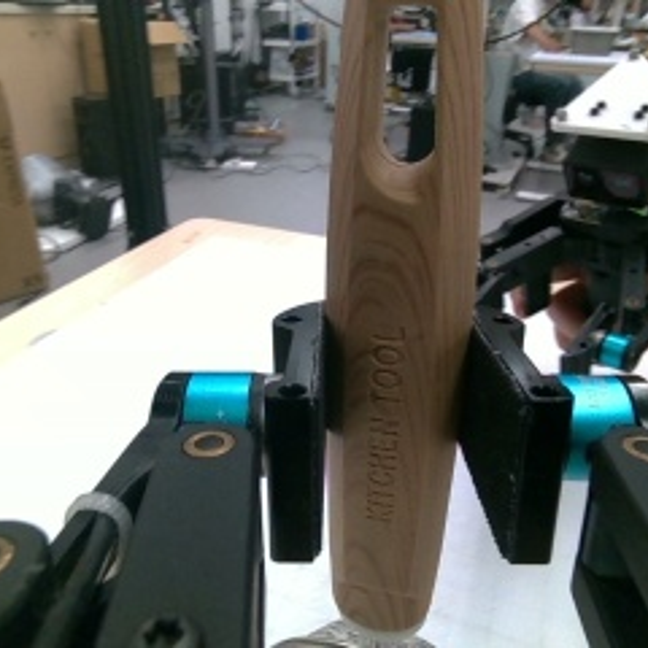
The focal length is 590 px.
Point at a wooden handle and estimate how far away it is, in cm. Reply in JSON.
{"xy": [403, 206], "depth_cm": 8.7}
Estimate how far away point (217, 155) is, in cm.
342.4
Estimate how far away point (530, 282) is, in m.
0.320
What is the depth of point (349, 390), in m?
0.099
